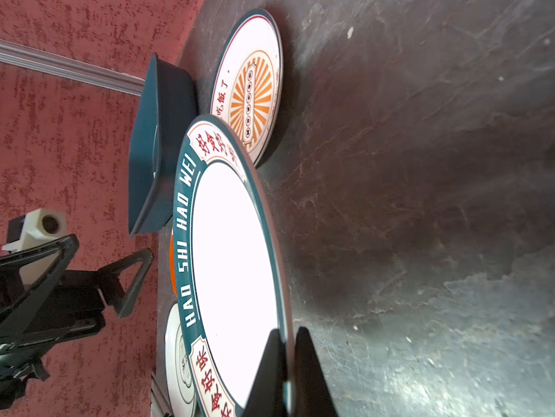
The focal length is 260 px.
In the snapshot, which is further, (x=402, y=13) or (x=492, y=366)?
(x=402, y=13)

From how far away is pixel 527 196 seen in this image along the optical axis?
0.111m

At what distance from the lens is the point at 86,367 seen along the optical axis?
2.094 feet

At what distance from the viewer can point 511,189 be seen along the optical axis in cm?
11.6

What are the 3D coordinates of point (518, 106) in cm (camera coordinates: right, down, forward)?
(10.9, -4.3, 11.4)

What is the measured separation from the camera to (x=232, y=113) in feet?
1.149

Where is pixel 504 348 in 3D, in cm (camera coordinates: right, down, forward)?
(10.2, 5.9, 11.9)

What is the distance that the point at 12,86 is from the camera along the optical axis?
617 millimetres

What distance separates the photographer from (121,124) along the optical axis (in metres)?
0.739

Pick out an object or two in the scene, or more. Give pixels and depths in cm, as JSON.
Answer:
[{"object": "teal-bordered plate", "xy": [235, 259], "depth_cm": 16.3}]

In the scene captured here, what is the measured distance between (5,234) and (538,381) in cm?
84.2

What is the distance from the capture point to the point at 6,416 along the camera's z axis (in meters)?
0.559

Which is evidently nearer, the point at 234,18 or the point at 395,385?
the point at 395,385

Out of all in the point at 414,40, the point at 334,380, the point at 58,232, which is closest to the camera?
the point at 414,40

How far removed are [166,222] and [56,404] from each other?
43.1 centimetres

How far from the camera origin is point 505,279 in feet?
0.387

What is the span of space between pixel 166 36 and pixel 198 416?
0.712 m

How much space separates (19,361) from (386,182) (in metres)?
0.371
